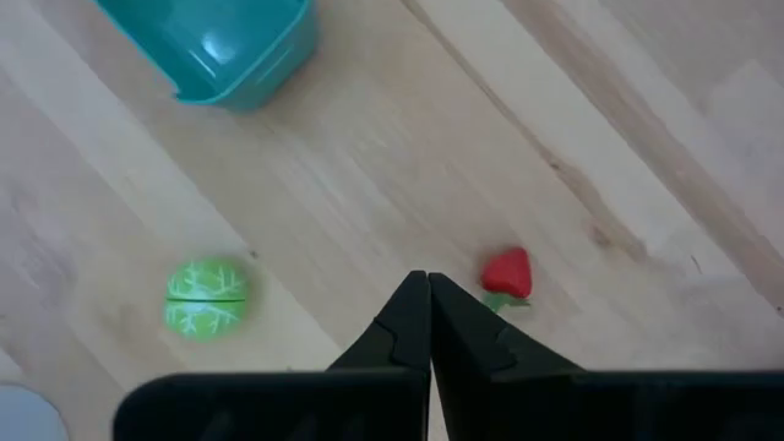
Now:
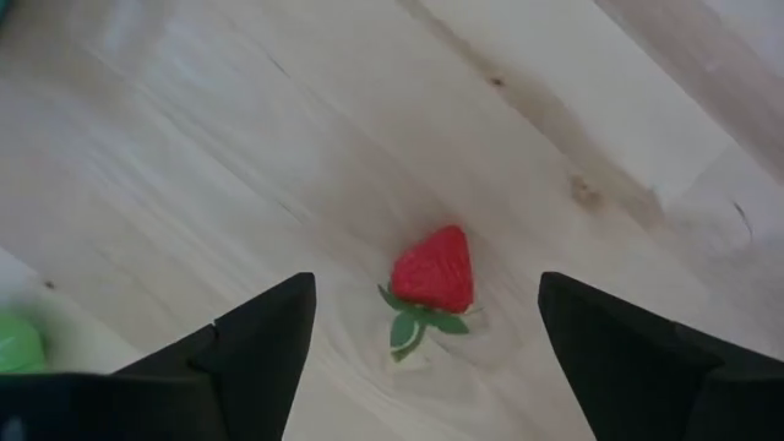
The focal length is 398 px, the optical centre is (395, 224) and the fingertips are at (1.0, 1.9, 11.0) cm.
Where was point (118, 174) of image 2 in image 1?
[314, 188]
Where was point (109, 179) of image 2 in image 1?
[308, 191]
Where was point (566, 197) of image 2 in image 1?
[589, 239]
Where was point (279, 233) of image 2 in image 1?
[409, 237]
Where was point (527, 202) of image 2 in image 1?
[565, 239]
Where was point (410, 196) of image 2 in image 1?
[494, 227]
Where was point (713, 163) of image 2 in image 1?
[679, 230]
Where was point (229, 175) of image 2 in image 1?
[384, 198]
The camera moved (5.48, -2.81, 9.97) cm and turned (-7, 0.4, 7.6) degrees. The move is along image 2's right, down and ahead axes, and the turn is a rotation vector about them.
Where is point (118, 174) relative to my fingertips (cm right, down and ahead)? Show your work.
In image 1: (314, 188)
Lens distortion: small
With the camera's turn undone = (314, 188) rotated by (7, -0.4, -7.6) degrees = (302, 150)
Parallax in x = 302 − 118 = 184 px
Pixels from centre = 302 − 395 = -93 px
Depth = (focal length × move right − pixels from centre × move ahead) / parallax = (398 × 5.48 − (-93) × 9.97) / 184 = (2181.04 − (-927.21)) / 184 = 3108.25 / 184 = 16.9 cm
Right of the camera ≈ -11.9 cm
Down from the camera ≈ -2.2 cm
Offset = (right, down, depth) − fingertips = (-11.9, -2.2, 16.9) − (1.0, 1.9, 11.0) = (-12.9, -4.1, 5.9) cm
If I closed now, would that point be between the fingertips? no
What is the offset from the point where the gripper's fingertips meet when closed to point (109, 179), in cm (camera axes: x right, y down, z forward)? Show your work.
In image 1: (308, 191)
Lens distortion: small
With the camera's turn undone = (308, 191) rotated by (7, -0.4, -7.6) degrees = (297, 154)
Parallax in x = 297 − 109 = 188 px
Pixels from centre = 297 − 395 = -98 px
Depth = (focal length × move right − pixels from centre × move ahead) / parallax = (398 × 5.48 − (-98) × 9.97) / 188 = (2181.04 − (-977.06)) / 188 = 3158.1 / 188 = 16.8 cm
Right of the camera = (x − centre x) × depth / focal length = (109 − 395) × 16.8 / 398 = -12.1 cm
Down from the camera = (y − centre y) × depth / focal length = (179 − 224) × 16.8 / 398 = -1.9 cm
Offset = (right, down, depth) − fingertips = (-12.1, -1.9, 16.8) − (1.0, 1.9, 11.0) = (-13.1, -3.8, 5.8) cm
If I closed now, would that point be between the fingertips? no
